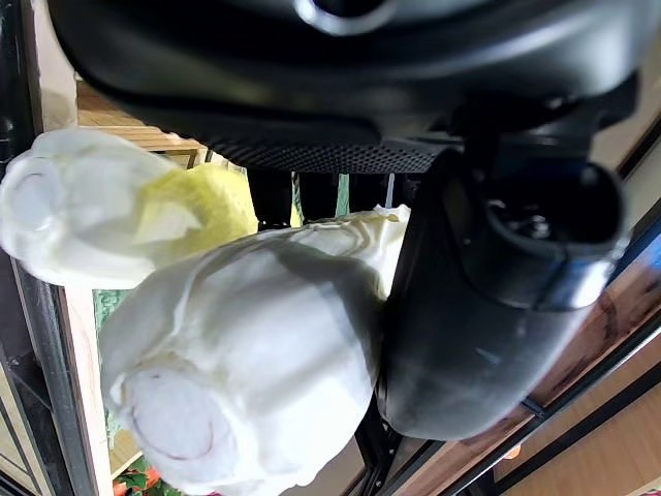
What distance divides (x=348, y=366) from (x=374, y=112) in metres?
0.049

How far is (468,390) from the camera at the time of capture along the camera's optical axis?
63 millimetres

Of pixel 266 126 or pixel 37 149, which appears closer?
pixel 266 126

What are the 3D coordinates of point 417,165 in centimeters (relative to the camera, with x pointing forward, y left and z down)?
(7.7, -1.8, -2.4)

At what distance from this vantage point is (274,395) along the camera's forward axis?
6.3 cm

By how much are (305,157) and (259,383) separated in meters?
0.053

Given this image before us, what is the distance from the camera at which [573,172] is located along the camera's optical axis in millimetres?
48

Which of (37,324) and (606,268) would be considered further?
(37,324)

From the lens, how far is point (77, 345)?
0.212 m

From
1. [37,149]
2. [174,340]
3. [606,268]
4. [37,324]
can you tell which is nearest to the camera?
[606,268]

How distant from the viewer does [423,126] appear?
2.03 inches

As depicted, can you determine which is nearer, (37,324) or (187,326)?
(187,326)

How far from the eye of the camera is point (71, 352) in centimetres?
21.5

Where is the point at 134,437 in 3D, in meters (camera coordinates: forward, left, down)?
(0.070, 0.047, 0.039)

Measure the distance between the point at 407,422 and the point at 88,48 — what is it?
91 millimetres

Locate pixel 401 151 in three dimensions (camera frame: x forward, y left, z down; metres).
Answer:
(0.072, -0.012, -0.026)

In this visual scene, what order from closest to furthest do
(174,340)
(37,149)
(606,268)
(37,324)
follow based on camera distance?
(606,268)
(174,340)
(37,149)
(37,324)

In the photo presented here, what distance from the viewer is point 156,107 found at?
0.176 feet

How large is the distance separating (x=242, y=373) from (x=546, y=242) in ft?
0.188

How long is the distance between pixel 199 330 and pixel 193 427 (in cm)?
2.0

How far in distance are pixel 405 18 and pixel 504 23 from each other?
0.012m

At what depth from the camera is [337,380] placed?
0.066m

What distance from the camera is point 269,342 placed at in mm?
63
